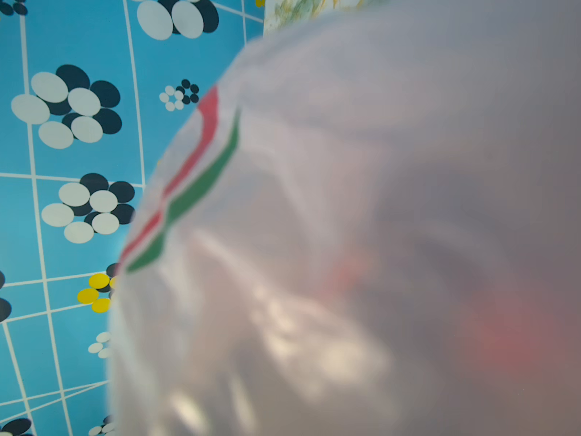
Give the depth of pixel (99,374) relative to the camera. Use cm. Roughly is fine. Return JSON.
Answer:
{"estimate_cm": 50}
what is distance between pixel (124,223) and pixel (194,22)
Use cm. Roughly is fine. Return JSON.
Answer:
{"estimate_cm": 34}
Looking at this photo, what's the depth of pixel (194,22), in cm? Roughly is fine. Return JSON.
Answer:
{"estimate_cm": 40}
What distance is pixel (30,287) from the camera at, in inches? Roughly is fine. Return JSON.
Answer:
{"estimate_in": 16}
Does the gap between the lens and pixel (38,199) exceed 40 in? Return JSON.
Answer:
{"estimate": false}
